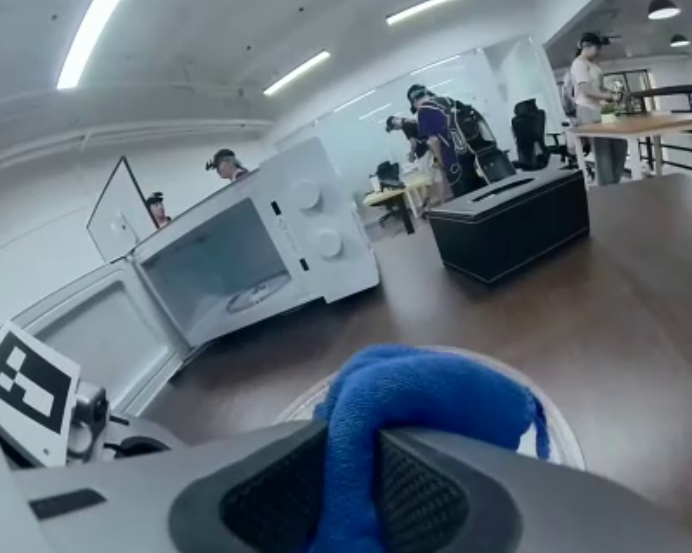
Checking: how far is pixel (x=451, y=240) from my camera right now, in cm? Roughly 35.2 centimeters
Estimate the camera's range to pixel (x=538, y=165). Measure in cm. Roughly 281.6 centimeters
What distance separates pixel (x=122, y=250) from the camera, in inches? Roughly 68.9 inches
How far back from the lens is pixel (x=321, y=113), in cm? Roughly 457.6 centimeters
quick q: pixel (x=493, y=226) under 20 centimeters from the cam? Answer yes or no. No
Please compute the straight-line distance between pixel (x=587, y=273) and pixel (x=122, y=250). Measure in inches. Roughly 102.0 inches
